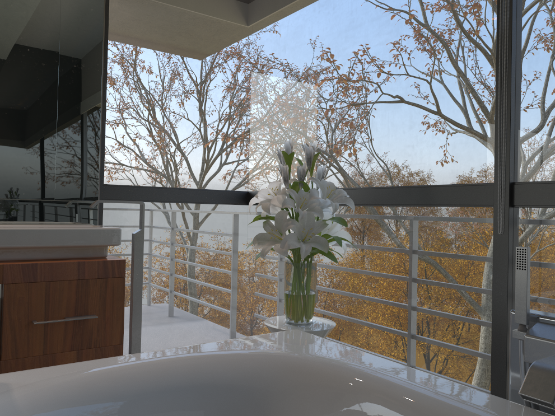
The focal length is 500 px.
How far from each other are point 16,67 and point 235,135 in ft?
12.4

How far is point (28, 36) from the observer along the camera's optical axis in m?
2.52

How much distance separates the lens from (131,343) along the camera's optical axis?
8.45 feet

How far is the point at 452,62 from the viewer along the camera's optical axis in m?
12.1

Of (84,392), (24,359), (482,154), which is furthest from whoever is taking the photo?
(482,154)

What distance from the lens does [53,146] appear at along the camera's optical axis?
2.59m

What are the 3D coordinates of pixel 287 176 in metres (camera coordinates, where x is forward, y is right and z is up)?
(2.04, 0.04, 0.13)

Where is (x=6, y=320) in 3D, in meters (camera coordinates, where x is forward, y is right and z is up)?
(2.08, -1.13, -0.47)

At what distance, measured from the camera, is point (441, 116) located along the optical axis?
12315 millimetres

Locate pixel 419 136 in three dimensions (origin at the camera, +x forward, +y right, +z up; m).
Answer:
(4.18, 1.20, 0.61)

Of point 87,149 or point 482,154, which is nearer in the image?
point 87,149

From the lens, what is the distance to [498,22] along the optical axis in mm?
1873

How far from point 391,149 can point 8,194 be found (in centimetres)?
304

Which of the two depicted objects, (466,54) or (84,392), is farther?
(466,54)

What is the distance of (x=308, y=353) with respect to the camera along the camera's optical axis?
1582 mm

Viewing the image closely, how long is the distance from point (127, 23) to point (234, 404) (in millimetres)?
8252

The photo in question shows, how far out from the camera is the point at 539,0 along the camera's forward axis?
12063mm

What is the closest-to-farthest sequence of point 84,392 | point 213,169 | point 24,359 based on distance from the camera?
point 84,392, point 24,359, point 213,169

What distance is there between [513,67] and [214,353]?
1.48 meters

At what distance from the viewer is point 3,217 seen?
97.4 inches

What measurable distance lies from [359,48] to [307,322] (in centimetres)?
348

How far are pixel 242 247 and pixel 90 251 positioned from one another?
11.8 feet
